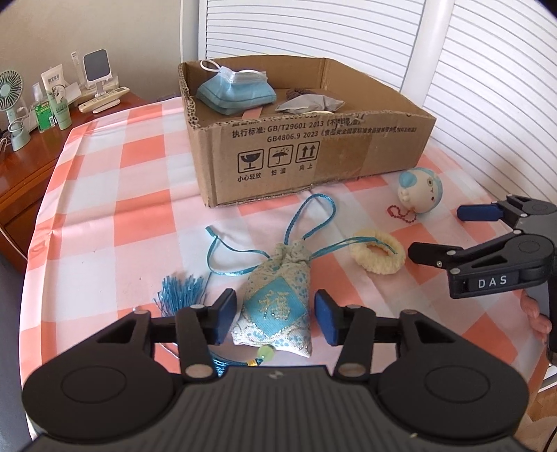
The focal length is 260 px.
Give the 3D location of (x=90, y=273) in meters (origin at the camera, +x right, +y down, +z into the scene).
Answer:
(-0.143, 0.031, 0.162)

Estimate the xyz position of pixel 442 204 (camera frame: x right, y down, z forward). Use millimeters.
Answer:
(190, -33, 251)

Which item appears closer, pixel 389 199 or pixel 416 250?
pixel 416 250

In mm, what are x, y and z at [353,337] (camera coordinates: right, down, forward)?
(26, 34, 77)

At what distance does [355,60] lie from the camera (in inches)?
17.94

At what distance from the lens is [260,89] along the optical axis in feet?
0.996

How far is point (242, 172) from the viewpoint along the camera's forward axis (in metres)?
0.194

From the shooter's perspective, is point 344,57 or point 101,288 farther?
point 344,57

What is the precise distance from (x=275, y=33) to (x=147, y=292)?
69.4 cm

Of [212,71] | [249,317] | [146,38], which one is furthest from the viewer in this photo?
[146,38]

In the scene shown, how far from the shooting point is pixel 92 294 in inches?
6.01

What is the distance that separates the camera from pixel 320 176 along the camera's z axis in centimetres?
23.2

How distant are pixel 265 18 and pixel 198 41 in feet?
1.154

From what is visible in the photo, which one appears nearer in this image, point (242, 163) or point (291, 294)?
point (291, 294)

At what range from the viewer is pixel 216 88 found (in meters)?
0.292

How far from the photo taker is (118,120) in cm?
31.5

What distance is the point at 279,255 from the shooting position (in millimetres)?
163

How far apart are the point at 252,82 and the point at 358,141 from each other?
168 mm

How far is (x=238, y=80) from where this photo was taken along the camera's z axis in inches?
10.49

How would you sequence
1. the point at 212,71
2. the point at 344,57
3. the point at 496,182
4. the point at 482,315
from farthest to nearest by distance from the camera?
the point at 344,57, the point at 496,182, the point at 212,71, the point at 482,315

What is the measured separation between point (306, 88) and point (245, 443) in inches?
18.60

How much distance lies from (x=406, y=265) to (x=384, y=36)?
0.475 m

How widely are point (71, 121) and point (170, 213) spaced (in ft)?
1.637
